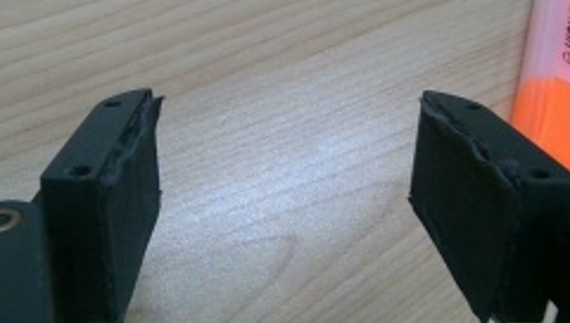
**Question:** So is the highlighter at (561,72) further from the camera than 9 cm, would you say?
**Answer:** yes

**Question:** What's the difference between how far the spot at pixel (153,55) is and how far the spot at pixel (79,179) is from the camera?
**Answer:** around 8.9 cm

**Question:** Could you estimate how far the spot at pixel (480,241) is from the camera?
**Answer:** around 8.7 cm

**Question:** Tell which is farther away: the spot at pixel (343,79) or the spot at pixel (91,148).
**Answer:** the spot at pixel (343,79)

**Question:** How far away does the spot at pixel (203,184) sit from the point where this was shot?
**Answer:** around 14.4 cm

